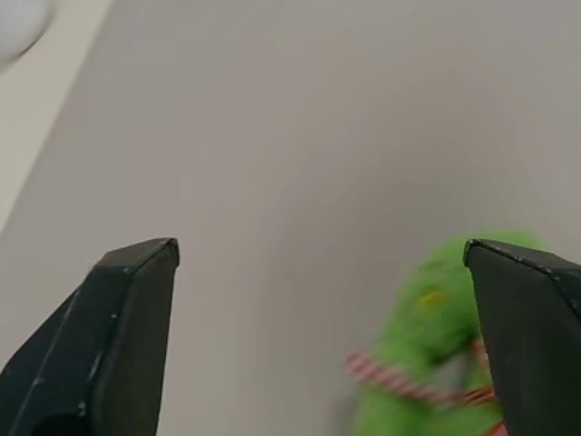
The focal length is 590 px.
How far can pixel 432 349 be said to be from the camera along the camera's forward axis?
16.6 cm

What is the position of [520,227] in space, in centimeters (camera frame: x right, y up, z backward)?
(7.2, -0.3, -18.4)

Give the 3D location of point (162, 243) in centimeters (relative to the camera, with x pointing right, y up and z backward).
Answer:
(-2.1, -0.4, -9.4)

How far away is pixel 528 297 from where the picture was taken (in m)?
0.083

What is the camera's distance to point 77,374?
0.063 meters

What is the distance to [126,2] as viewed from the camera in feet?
1.507

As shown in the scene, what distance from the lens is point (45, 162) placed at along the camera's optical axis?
1.352 ft

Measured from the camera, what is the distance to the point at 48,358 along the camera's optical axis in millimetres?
65

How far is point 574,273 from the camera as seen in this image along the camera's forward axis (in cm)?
7.9

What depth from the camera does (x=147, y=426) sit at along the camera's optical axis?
0.250ft

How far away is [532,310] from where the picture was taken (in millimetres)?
81
